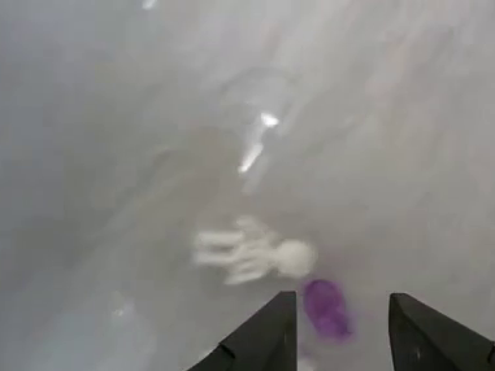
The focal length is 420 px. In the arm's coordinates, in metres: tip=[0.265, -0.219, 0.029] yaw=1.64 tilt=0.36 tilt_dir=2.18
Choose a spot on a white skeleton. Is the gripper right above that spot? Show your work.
White skeleton: at (255, 253)
Where the gripper would land: (308, 280)
Gap right in the picture: about -0.018 m
Gap up in the picture: about 0.011 m
Picture right, in the arm's axes = (cos(yaw), sin(yaw)) = (cos(1.64), sin(1.64)) = (-0.069, 0.998)
Picture up, in the arm's axes = (-sin(yaw), cos(yaw)) = (-0.998, -0.069)
Move = gap right * picture right + gap up * picture up = -0.018 * (-0.069, 0.998) + 0.011 * (-0.998, -0.069) = (-0.010, -0.019) m
Goal = tip + move = (0.265, -0.219) + (-0.010, -0.019) = (0.255, -0.238) m
Distance to move = sqrt((-0.010)^2 + (-0.019)^2) = 0.021 m
Lined up (within 0.02 m)? 0.021 >= 0.02, so no
